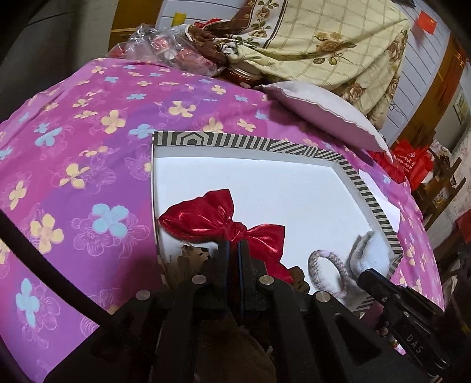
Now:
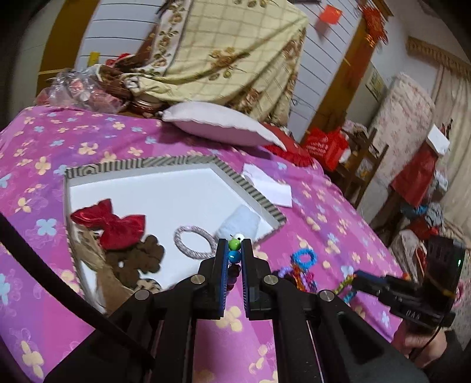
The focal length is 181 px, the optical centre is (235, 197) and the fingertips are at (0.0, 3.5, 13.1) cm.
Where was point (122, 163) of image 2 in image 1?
[244, 140]
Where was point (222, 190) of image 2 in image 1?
[347, 201]
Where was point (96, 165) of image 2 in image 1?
[205, 134]
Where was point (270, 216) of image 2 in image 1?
[388, 245]
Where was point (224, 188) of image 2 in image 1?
[347, 197]
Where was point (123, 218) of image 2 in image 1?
[253, 228]
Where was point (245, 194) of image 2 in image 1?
[369, 212]
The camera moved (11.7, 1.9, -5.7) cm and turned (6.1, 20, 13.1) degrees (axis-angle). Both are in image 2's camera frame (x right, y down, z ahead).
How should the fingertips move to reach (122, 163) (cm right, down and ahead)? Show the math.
In image 1: (244, 140)
Lens distortion: too large to triangulate
Depth by eye ~ 26.5 cm
Right of the camera ~ -19.5 cm
Down from the camera ~ -5.9 cm
Offset = (right, down, depth) - fingertips = (-19.5, -5.9, 26.5) - (0.0, 3.5, 13.1) = (-19.5, -9.4, 13.4) cm
Between the fingers? no
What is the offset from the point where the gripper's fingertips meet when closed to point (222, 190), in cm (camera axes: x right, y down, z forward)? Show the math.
In image 1: (347, 201)
Lens distortion: too large to triangulate
Depth by eye ~ 38.0 cm
Right of the camera = (x - centre x) * depth / focal length = (222 - 235) * 38.0 / 181 = -2.7 cm
Down from the camera = (y - centre y) * depth / focal length = (190 - 197) * 38.0 / 181 = -1.5 cm
Offset = (right, down, depth) - fingertips = (-2.7, -1.5, 38.0) - (0.0, 3.5, 13.1) = (-2.7, -5.0, 24.9) cm
Between the fingers? no
